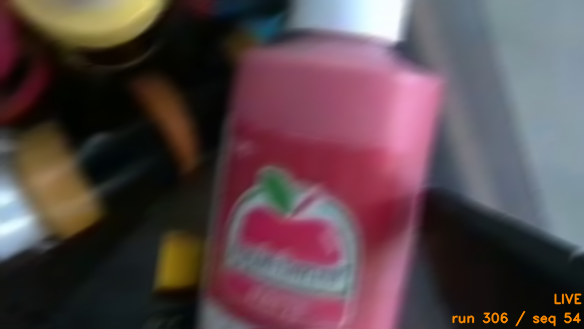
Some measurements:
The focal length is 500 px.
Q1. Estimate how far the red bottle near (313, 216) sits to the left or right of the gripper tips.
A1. Right by 0.002 meters

